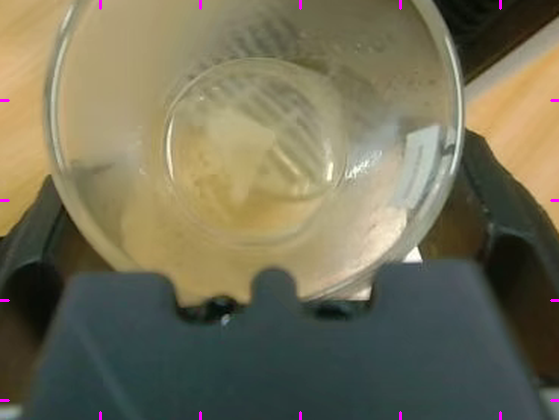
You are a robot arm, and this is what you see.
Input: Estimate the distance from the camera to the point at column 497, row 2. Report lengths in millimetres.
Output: 123 mm
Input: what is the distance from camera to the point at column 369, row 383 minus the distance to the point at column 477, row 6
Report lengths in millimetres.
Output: -80 mm
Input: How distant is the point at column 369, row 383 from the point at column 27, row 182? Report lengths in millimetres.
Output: 160 mm
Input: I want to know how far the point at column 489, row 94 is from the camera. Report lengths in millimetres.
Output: 211 mm
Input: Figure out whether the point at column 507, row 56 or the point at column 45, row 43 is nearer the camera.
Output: the point at column 507, row 56
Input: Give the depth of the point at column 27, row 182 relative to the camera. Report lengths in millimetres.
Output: 165 mm
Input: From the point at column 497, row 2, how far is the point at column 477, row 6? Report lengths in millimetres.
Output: 6 mm
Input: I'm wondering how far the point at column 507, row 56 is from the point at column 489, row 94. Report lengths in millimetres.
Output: 71 mm
